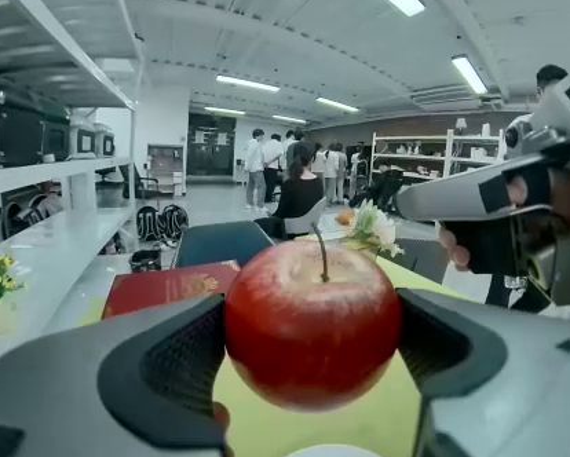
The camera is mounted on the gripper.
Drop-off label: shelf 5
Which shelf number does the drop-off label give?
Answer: The label gives shelf 5.
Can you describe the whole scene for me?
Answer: A gripper holds a shiny red apple above a table with a yellow-green surface, with a dark red book-like item and some flowers nearby. Behind it is a large room with white shelves and bright ceiling lights. A person in black is sitting down, and a group of people stands further back.
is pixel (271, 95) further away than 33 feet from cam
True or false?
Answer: false
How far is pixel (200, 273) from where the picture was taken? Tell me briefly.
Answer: That's 1.5 feet.
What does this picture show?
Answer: It shows a gripper holding a red apple over a table in a large room with shelves and several people in the background.
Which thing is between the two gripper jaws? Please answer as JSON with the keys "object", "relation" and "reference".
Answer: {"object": "red apple", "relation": "between", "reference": "gripper jaws"}
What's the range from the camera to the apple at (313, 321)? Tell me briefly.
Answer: I'd estimate 0.2 feet.
